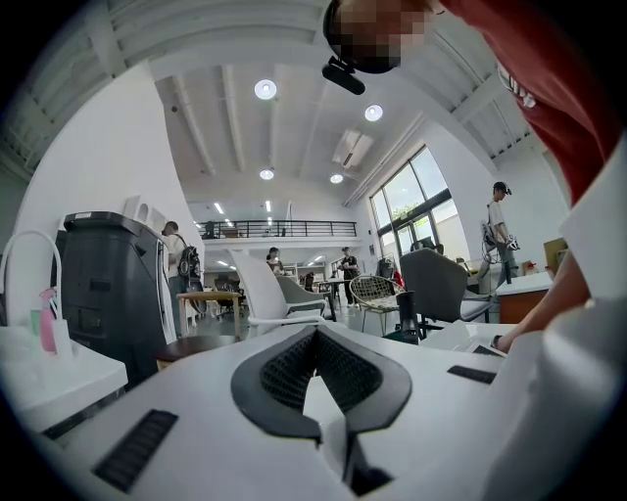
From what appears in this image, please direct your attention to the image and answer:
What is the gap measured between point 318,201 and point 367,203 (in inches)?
85.62

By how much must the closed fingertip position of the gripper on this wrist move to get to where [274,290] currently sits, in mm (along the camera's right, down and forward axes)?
(-251, 177, 788)

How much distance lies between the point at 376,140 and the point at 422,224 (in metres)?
3.42

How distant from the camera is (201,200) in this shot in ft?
16.61

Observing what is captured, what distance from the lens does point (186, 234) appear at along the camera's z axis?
2.73 metres

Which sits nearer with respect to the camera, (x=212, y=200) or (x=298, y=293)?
(x=298, y=293)

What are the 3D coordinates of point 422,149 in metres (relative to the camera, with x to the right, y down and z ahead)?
(3.354, -3.218, 3.343)

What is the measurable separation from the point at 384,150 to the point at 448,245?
3.70 metres

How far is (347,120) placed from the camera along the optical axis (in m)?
3.66

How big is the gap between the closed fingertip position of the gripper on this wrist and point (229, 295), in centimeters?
91.5

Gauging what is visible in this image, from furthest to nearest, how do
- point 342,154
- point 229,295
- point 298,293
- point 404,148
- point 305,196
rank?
1. point 305,196
2. point 342,154
3. point 404,148
4. point 298,293
5. point 229,295

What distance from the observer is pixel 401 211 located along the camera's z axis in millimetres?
4700

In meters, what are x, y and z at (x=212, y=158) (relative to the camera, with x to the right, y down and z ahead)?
(-3.885, -3.685, 4.416)

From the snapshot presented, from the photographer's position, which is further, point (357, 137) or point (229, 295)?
point (357, 137)

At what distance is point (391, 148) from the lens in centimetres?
373.9

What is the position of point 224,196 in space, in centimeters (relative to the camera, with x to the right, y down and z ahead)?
(-365.8, -238.4, 534.0)

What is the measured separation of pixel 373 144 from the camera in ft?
14.59

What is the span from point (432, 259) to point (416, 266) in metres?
0.13

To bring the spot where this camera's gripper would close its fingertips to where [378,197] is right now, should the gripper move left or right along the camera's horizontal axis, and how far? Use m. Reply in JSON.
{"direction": "right", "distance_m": 2.758}

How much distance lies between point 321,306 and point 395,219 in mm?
5210

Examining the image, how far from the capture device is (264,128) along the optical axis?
383.3 cm

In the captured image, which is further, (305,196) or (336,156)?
(305,196)

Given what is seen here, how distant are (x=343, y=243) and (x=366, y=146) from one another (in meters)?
4.04

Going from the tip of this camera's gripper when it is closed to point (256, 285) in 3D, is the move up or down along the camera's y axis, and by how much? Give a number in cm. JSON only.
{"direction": "down", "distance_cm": 9.8}

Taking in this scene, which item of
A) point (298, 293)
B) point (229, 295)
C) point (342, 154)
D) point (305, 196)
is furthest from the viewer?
point (305, 196)

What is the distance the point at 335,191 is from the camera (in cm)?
666.9

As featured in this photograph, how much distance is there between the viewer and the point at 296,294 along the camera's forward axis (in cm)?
103.9
